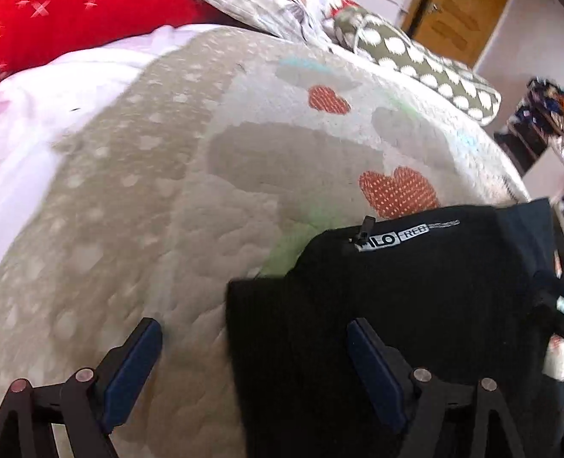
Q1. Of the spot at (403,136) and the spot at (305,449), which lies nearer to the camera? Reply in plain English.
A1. From the camera's viewpoint, the closer of the spot at (403,136) and the spot at (305,449) is the spot at (305,449).

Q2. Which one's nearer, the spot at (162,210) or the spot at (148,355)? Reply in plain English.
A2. Of the spot at (162,210) and the spot at (148,355), the shallower in depth is the spot at (148,355).

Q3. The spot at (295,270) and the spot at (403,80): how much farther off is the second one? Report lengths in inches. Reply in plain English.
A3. How much farther the spot at (403,80) is than the spot at (295,270) from the camera: 10.5 inches.

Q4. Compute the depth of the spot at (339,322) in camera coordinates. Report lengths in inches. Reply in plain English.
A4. The distance between the lens and the spot at (339,322) is 4.7 inches.

